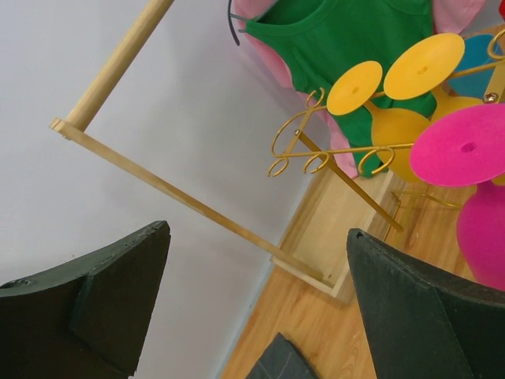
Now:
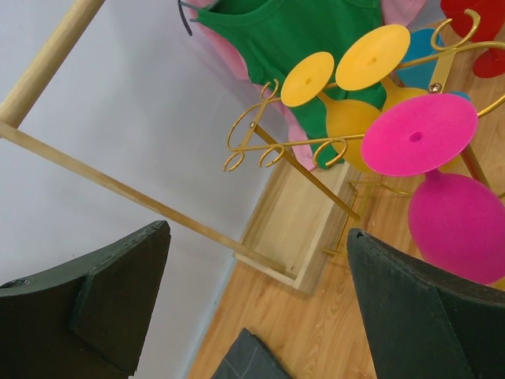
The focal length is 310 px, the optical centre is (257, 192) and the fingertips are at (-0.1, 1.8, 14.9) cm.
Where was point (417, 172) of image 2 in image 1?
[468, 183]
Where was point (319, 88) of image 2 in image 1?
[366, 97]
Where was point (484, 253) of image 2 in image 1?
out of view
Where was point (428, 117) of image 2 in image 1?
[483, 127]
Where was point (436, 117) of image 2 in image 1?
[491, 127]
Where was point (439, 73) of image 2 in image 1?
[495, 83]
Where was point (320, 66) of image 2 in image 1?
[368, 75]
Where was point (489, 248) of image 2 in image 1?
out of view
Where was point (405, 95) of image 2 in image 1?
[457, 104]
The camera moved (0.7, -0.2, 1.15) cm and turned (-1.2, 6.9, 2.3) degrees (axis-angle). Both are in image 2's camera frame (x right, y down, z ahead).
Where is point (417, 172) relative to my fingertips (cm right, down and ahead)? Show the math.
Match in image 1: (468, 183)
Lens distortion: small
Corrected for the turn = (468, 183) rotated by (1.2, -6.9, -2.3) degrees = (417, 170)
Shift in y = 170 - 172 = -2 px, too small to triangulate
Depth: about 19.3 cm
Right of the camera = (x - centre x) * depth / focal length = (417 - 257) * 19.3 / 310 = 10.0 cm
Down from the camera = (y - centre y) * depth / focal length = (172 - 192) * 19.3 / 310 = -1.2 cm
Offset = (right, down, depth) - fingertips = (10.0, -1.2, 19.3) - (-0.1, 1.8, 14.9) = (10.1, -3.0, 4.4) cm
If I closed now, would that point be between the fingertips? no
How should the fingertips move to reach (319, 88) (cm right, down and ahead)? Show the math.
Match in image 1: (366, 97)
Lens distortion: small
Corrected for the turn = (366, 97) rotated by (1.2, -6.9, -2.3) degrees = (322, 90)
Shift in x = 322 - 319 = 3 px, too small to triangulate
Depth: about 33.5 cm
Right of the camera = (x - centre x) * depth / focal length = (319 - 257) * 33.5 / 310 = 6.7 cm
Down from the camera = (y - centre y) * depth / focal length = (88 - 192) * 33.5 / 310 = -11.2 cm
Offset = (right, down, depth) - fingertips = (6.7, -11.2, 33.5) - (-0.1, 1.8, 14.9) = (6.8, -13.0, 18.6) cm
If I closed now, would that point be between the fingertips? no
